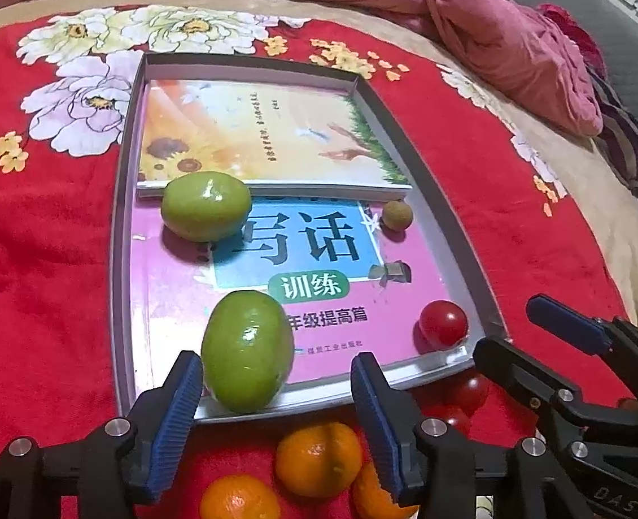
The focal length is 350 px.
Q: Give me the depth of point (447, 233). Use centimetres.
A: 25.8 centimetres
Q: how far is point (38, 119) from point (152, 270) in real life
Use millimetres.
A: 180 millimetres
